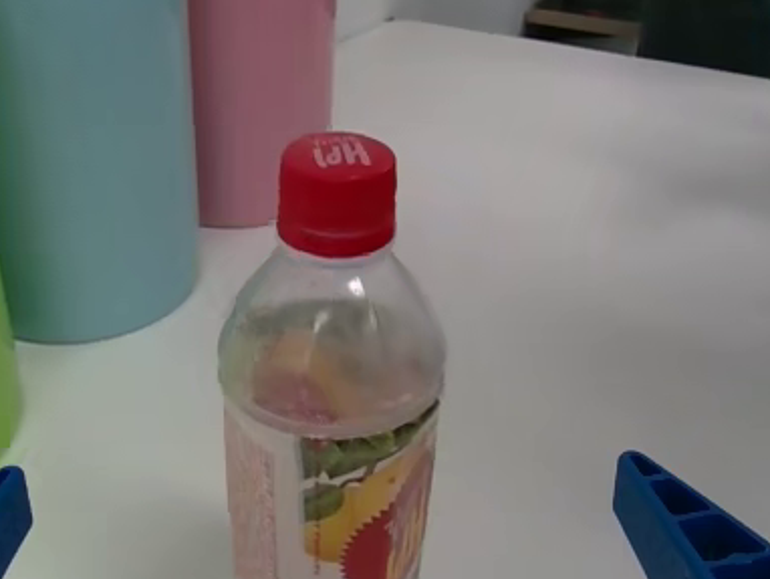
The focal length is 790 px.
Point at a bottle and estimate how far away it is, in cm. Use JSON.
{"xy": [331, 382], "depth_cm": 20.6}
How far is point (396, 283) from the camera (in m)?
0.214
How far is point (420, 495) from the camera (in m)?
0.247
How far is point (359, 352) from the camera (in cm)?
20.7
